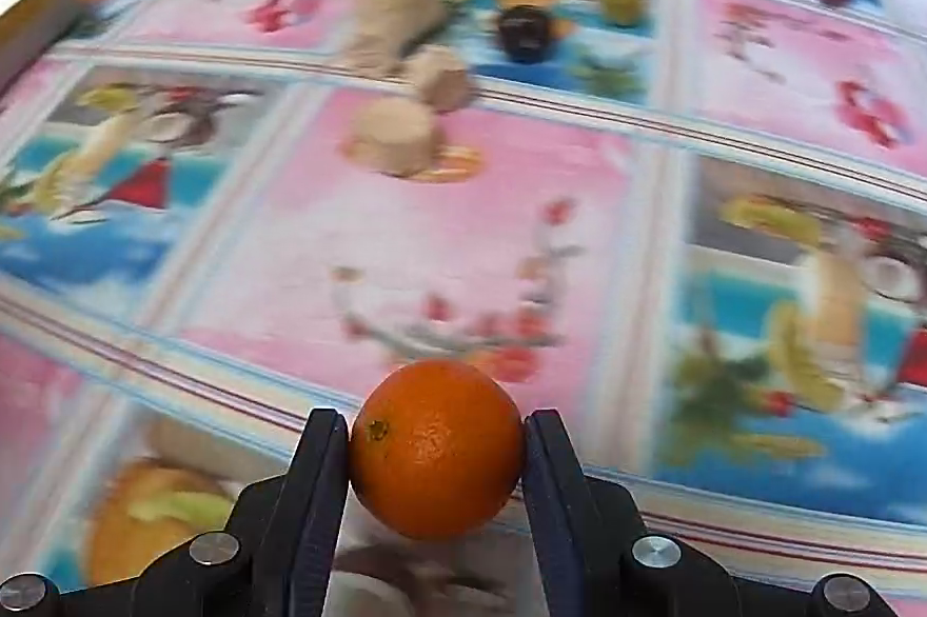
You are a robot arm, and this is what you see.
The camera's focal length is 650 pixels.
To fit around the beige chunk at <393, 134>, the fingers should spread 3.1 cm.
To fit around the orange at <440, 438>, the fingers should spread 3.1 cm.
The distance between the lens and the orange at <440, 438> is 10.8 cm.
